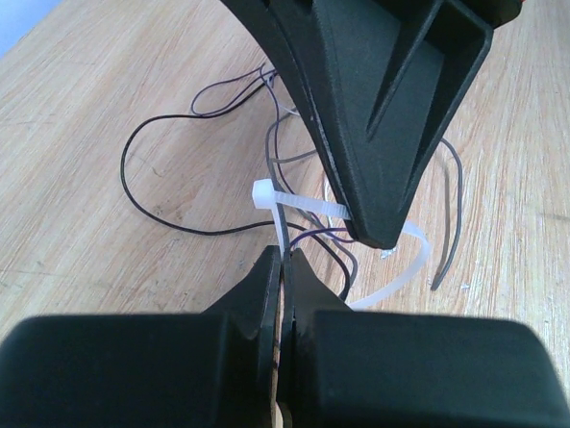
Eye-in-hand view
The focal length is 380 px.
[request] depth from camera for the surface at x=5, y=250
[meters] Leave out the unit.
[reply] 0.309
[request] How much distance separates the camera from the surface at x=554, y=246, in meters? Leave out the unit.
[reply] 0.242
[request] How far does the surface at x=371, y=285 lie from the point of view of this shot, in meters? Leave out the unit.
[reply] 0.246
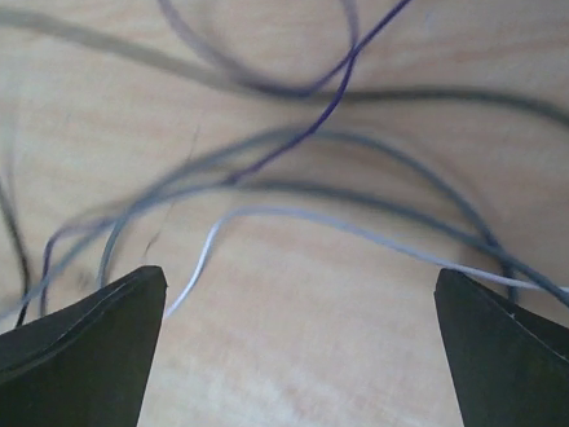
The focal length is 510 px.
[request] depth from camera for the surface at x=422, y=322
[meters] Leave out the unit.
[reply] 0.157
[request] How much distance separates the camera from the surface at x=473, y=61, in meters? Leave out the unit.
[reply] 0.142
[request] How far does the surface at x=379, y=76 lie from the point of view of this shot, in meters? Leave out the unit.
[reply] 0.156
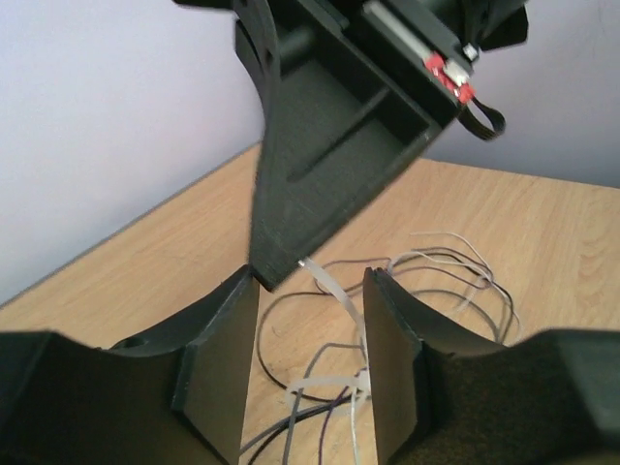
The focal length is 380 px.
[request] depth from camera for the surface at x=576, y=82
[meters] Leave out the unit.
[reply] 0.523
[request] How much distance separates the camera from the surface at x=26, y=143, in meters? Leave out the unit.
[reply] 0.466
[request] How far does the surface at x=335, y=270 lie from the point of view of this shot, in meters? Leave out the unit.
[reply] 0.446
